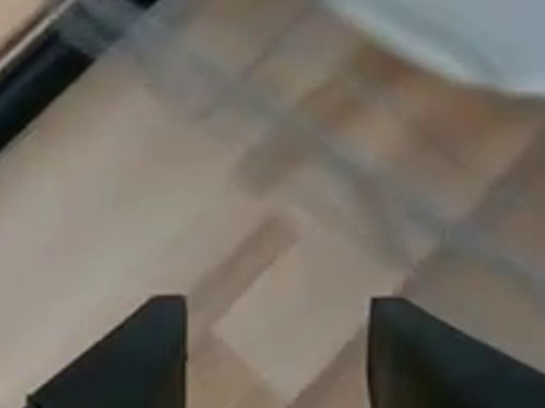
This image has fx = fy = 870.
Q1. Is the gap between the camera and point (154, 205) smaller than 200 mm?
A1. No.

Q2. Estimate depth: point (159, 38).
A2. 408 mm.

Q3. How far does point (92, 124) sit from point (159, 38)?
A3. 52 mm.

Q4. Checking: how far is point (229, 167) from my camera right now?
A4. 370 mm.

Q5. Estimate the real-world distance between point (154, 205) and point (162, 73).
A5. 68 mm.

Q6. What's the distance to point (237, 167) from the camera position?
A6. 369 mm.

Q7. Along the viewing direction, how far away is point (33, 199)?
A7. 385 mm.

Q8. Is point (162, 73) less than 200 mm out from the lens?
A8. No.

